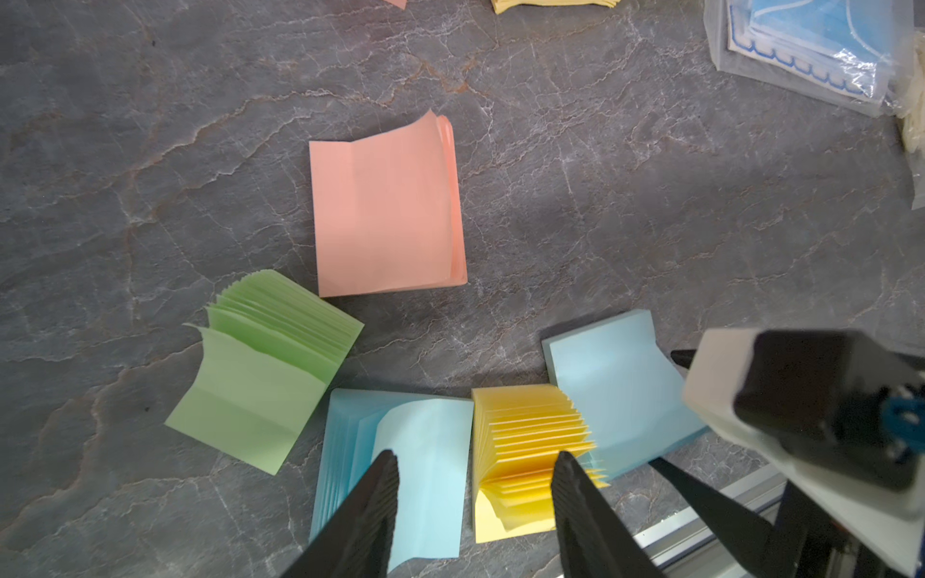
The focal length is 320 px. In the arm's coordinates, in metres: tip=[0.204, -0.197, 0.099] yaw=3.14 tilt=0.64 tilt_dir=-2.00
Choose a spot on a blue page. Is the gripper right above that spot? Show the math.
Blue page: at (612, 370)
Where the gripper would land: (426, 406)
Gap right in the image: about 0.121 m
Gap up in the image: about 0.011 m
Image right, in the arm's axes = (cos(yaw), sin(yaw)) = (cos(3.14), sin(3.14)) = (-1.000, 0.002)
Image up, in the arm's axes = (-sin(yaw), cos(yaw)) = (-0.002, -1.000)
Move = gap right * image right + gap up * image up = 0.121 * (-1.000, 0.002) + 0.011 * (-0.002, -1.000) = (-0.121, -0.011) m
Target = tip + move = (0.204, -0.197) + (-0.121, -0.011) = (0.083, -0.208) m
Distance to move = sqrt((-0.121)^2 + (-0.011)^2) = 0.121 m
Lined up (within 0.02 m)? 0.121 >= 0.02, so no
